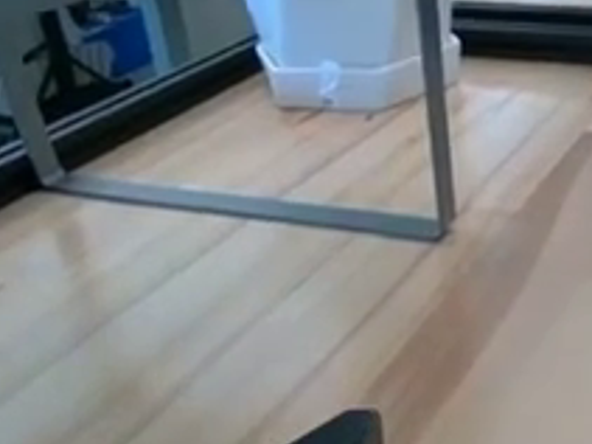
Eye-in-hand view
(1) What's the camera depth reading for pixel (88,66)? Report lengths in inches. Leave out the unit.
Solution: 128.5
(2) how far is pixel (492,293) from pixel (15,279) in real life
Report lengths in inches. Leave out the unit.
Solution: 8.0
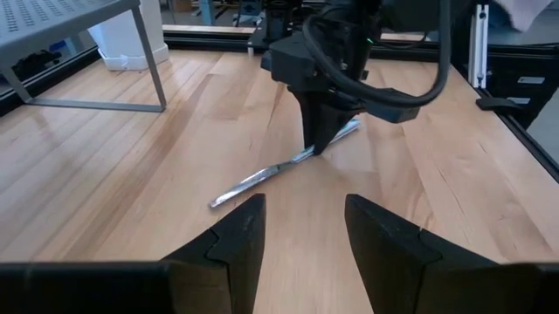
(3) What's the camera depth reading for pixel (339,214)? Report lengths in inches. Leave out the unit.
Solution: 10.8
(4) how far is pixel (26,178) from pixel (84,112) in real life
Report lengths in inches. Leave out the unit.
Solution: 5.6
